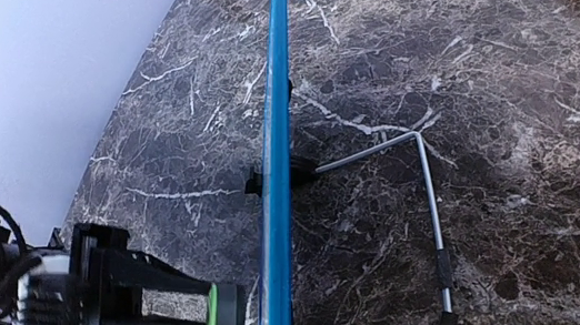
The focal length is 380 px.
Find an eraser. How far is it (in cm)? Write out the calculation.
Position in the image: (222, 315)
Edges: (207, 315), (243, 318)
Span in the image = √((243 − 207)² + (318 − 315)²) = 36 px
Physical span ≈ 2.1 cm
Depth = focal length × physical span / span in the image = 380 × 2.1 / 36 = 22.2 cm
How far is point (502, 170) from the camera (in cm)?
22.7
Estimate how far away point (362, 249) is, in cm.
27.6
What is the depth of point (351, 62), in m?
0.363
